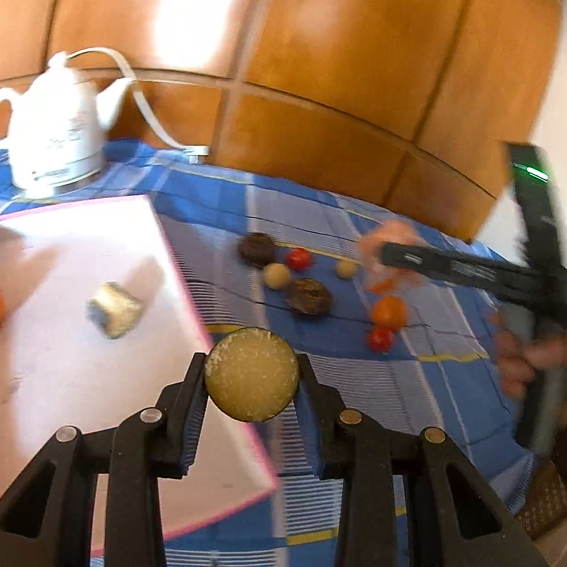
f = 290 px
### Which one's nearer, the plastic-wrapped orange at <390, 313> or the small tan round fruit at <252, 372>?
the small tan round fruit

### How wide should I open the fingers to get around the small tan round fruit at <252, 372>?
3.5 cm

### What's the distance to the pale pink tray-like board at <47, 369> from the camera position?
15.8 cm

